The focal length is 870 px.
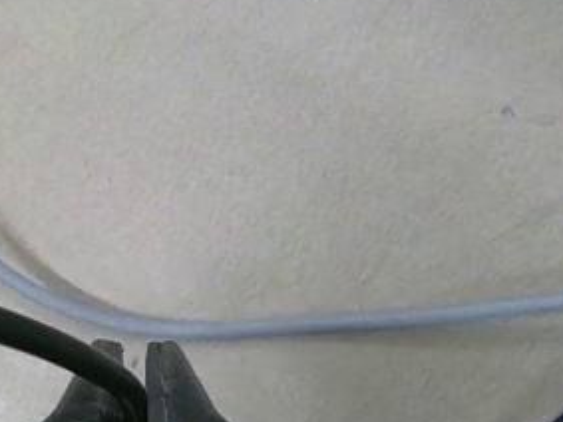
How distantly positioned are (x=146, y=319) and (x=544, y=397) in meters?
0.087

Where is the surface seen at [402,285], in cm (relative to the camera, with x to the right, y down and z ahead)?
(2.5, 1.6, 19.3)

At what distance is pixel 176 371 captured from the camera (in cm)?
12.4

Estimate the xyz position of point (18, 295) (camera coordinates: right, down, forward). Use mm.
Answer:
(-65, 21, 206)

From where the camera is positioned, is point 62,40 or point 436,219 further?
point 62,40

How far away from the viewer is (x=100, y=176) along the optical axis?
8.25 inches

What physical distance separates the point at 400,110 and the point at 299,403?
0.069 metres

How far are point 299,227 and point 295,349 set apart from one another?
0.027 metres

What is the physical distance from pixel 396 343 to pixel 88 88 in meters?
0.096

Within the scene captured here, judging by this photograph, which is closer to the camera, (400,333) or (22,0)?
(400,333)

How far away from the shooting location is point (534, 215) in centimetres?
19.1

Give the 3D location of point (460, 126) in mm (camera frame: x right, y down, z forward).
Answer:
(37, -18, 197)

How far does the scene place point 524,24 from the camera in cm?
19.8

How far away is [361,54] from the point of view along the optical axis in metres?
0.203

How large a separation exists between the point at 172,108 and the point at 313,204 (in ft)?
0.137

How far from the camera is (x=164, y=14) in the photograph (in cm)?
21.4

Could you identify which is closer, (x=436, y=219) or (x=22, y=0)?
(x=436, y=219)

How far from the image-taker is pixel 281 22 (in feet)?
0.682

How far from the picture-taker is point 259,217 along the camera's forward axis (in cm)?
20.1

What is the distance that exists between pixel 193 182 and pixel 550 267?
8.0cm

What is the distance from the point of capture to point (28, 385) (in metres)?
0.204
